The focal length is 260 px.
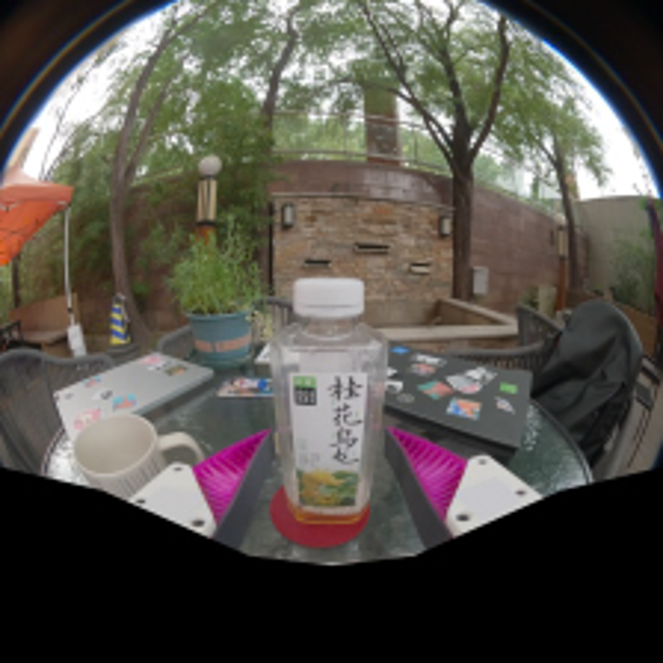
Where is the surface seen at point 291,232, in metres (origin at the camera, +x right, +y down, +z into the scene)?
(-0.513, -1.206, 3.013)

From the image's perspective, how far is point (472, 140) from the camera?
105.16 inches

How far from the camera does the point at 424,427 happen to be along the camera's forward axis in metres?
0.300

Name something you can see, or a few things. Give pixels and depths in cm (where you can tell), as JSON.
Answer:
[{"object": "stone wall", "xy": [371, 232], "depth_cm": 313.8}, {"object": "round glass table", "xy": [563, 451]}]

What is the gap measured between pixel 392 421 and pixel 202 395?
1.000 feet

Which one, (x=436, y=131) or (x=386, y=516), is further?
(x=436, y=131)

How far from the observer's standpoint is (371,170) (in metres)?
3.030

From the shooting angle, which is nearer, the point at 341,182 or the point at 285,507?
the point at 285,507

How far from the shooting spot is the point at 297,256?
10.171 ft

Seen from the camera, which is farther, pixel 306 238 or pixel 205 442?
pixel 306 238

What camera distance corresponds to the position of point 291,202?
2911 millimetres

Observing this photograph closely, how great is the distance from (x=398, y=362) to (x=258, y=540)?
38.4 centimetres

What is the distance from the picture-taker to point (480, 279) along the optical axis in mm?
3665

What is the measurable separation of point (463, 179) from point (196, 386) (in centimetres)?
407.2

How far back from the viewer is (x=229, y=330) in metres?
0.476

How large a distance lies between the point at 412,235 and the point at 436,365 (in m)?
3.202

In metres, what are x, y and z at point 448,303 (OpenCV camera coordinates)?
(1.587, -0.367, 3.306)

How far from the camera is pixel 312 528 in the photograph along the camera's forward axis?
0.166m
